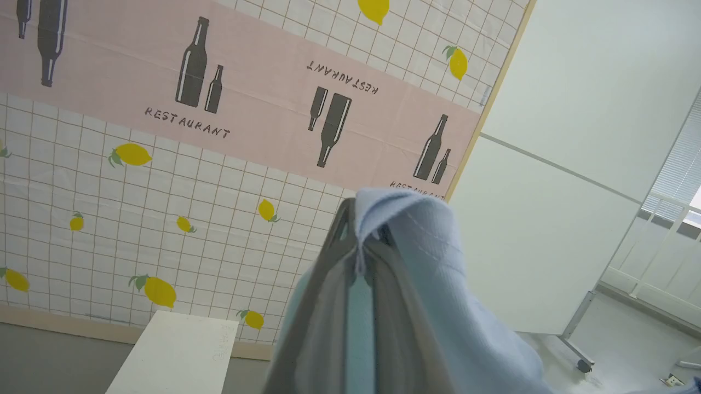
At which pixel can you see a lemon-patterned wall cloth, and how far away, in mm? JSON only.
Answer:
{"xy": [165, 192], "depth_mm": 617}

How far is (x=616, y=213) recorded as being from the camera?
4.044 feet

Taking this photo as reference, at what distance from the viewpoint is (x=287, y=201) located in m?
0.687

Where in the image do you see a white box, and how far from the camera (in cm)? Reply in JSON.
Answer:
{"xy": [175, 355], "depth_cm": 61.2}

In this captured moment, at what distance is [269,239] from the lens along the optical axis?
2.327ft

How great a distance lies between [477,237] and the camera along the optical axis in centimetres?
108.3

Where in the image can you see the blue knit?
(432, 262)

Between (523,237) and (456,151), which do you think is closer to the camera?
(456,151)

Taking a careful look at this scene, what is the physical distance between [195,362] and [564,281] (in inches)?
62.67

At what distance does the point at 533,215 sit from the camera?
111.0cm

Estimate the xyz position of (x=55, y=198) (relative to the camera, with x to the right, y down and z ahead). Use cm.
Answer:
(-66.2, 2.7, 57.1)

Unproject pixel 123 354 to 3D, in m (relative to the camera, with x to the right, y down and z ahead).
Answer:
(-0.614, 0.458, 0.692)

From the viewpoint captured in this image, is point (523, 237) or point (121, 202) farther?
point (523, 237)

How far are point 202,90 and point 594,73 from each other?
1.349 m

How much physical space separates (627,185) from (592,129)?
420mm

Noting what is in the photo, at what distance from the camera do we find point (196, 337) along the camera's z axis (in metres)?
0.675

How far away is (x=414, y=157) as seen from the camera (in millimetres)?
726

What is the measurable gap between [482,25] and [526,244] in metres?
0.940

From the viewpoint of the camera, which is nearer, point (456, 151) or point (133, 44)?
point (133, 44)

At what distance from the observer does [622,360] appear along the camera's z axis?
56.68 inches
